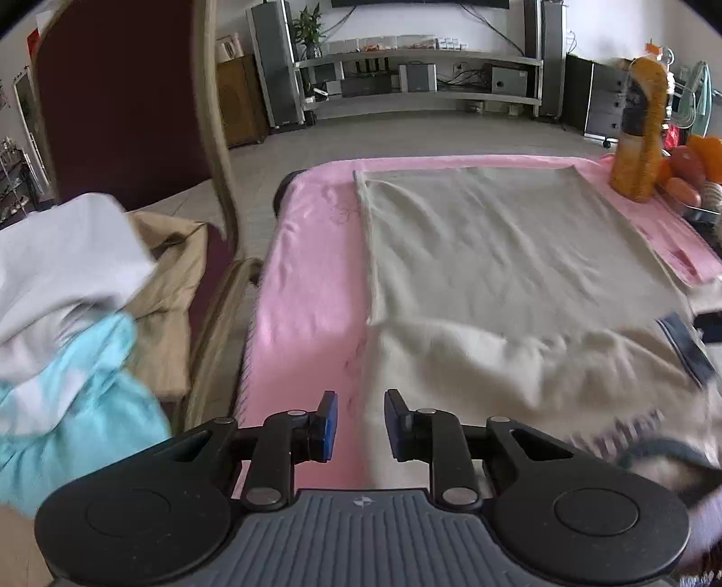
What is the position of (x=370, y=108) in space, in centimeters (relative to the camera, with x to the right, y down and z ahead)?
(3.6, -142.2, 195.2)

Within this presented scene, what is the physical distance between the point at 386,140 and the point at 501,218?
1.512 meters

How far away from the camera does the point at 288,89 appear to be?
1.743 m

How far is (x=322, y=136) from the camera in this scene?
1.792m

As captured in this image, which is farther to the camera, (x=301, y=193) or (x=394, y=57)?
(x=394, y=57)

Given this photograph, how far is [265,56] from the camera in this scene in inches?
61.14

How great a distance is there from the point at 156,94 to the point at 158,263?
9.45 inches

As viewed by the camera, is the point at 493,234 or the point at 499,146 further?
the point at 499,146

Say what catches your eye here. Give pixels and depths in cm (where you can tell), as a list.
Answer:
- shirt (488,271): 32.0 cm
- orange bottle (641,135)
- chair (127,99): 29.1 cm
- pink blanket (307,253): 37.3 cm

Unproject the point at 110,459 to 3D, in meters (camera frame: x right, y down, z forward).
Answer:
(-0.170, 0.094, 0.162)

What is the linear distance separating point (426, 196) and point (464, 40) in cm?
210.1

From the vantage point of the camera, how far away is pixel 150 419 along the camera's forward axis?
194 mm

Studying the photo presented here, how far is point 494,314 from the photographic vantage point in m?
0.282

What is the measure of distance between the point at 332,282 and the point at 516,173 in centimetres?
37.0

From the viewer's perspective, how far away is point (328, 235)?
1.291 feet

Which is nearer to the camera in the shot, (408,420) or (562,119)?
(408,420)

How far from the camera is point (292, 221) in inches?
16.77

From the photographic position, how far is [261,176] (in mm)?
1499
